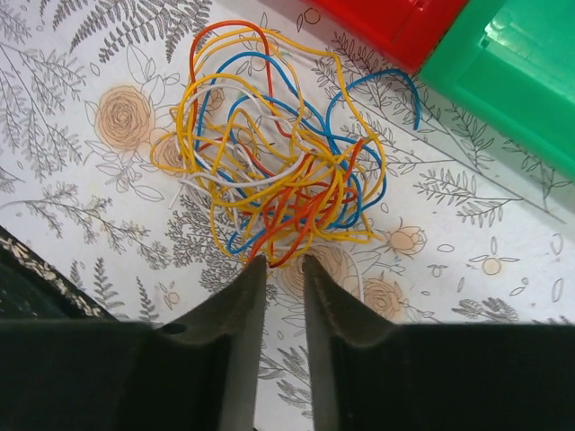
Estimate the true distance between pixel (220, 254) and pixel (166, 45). Roughly 13 cm.
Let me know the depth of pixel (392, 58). About 16 cm.
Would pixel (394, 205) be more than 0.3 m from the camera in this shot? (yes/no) No.
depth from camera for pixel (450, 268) Maybe 19 cm.
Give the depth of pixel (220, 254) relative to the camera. Estimated at 22 cm.
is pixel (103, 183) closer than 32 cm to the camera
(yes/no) Yes.
